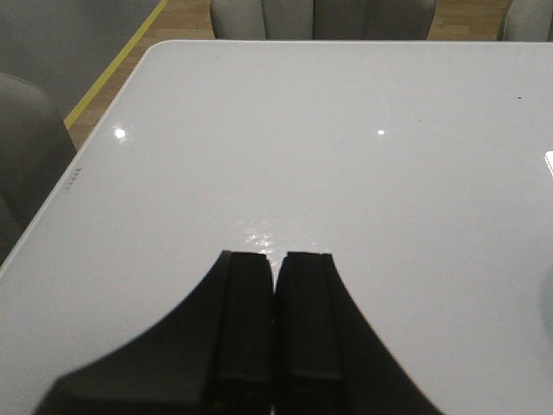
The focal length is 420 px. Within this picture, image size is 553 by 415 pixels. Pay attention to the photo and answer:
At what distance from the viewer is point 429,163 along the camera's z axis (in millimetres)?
540

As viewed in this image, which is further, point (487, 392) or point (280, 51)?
point (280, 51)

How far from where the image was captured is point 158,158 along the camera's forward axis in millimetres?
572

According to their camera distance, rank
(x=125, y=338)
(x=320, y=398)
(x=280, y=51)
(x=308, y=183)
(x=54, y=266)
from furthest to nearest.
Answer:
(x=280, y=51)
(x=308, y=183)
(x=54, y=266)
(x=125, y=338)
(x=320, y=398)

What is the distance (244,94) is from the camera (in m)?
0.674

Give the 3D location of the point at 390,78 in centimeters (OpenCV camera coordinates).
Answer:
(18.2, -17.8, 68.7)

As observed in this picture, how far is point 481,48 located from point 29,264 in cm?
75.1

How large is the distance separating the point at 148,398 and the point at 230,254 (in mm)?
56

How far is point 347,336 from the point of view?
0.268 ft

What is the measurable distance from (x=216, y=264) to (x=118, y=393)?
4.6cm

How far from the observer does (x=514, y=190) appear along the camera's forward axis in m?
0.501

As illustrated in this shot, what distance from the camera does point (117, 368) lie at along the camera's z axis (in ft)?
0.219

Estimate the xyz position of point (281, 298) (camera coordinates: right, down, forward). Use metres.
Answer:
(0.001, 0.025, 0.097)

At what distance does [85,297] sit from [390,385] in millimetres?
420

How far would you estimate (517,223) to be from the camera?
1.529 ft

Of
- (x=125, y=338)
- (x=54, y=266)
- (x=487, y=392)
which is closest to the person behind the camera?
(x=487, y=392)

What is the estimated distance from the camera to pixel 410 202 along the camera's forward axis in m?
0.495

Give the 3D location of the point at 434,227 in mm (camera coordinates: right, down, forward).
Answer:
(172, 43, 467)

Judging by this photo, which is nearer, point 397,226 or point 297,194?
point 397,226

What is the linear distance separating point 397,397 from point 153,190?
0.494 metres

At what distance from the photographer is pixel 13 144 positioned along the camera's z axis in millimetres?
651

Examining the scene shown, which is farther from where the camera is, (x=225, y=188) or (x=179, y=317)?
(x=225, y=188)

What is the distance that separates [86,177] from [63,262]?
133 mm
